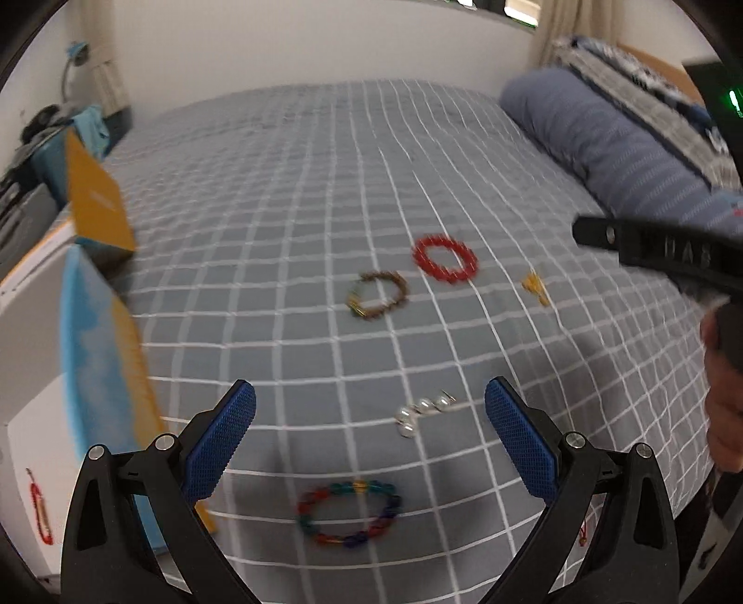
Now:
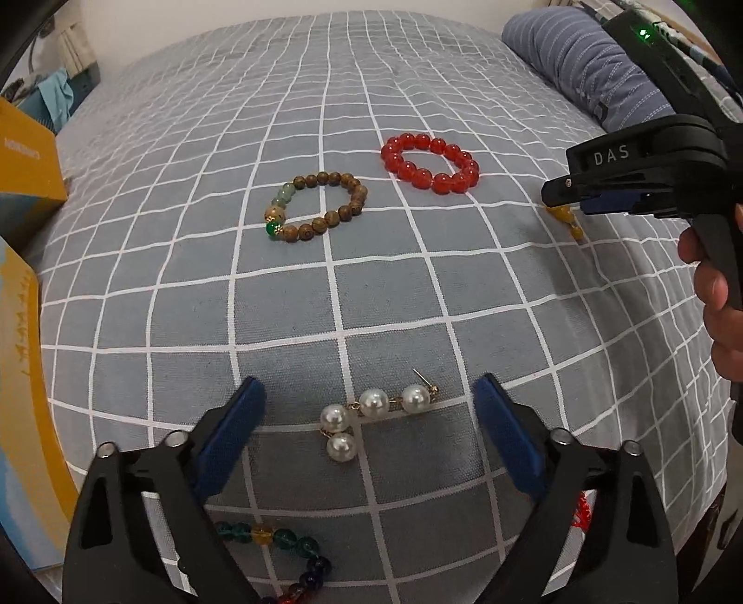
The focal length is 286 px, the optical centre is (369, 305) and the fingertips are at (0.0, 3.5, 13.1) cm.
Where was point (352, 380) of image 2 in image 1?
[411, 394]
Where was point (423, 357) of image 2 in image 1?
[446, 382]
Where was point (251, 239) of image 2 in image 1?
[341, 316]
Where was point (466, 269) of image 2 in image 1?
[469, 334]
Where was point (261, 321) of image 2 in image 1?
[357, 364]
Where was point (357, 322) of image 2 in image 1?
[411, 364]
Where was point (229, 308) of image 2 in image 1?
[336, 357]
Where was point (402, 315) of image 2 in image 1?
[433, 360]
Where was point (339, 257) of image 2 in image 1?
[396, 328]
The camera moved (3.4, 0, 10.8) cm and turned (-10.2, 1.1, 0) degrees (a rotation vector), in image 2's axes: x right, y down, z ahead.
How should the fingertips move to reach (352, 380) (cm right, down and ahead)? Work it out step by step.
Same point in image 1: (411, 394)
Lens distortion: small
Corrected for the turn = (411, 394) rotated by (10.2, -1.1, 0) degrees = (404, 340)
Parallax in x = 404 - 352 = 52 px
Pixels from centre = 404 - 369 = 35 px
Depth = (focal length * move right - pixels from centre * move ahead) / parallax = (286 * 3.4 - 35 * 10.8) / 52 = (972.4 - 378) / 52 = 594.4 / 52 = 11.4 cm
Right of the camera = (x - centre x) * depth / focal length = (352 - 369) * 11.4 / 286 = -0.7 cm
Down from the camera = (y - centre y) * depth / focal length = (380 - 305) * 11.4 / 286 = 3.0 cm
From the fingertips = (right, down, depth) - fingertips = (-0.7, 3.0, 11.4) - (0.0, 3.5, 13.1) = (-0.7, -0.5, -1.7) cm
Between the fingers? yes
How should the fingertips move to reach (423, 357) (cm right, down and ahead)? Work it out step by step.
Same point in image 1: (446, 382)
Lens distortion: too large to triangulate
Depth: about 12.0 cm
Right of the camera = (x - centre x) * depth / focal length = (423 - 369) * 12.0 / 286 = 2.3 cm
Down from the camera = (y - centre y) * depth / focal length = (357 - 305) * 12.0 / 286 = 2.2 cm
From the fingertips = (right, down, depth) - fingertips = (2.3, 2.2, 12.0) - (0.0, 3.5, 13.1) = (2.3, -1.3, -1.1) cm
Between the fingers? maybe
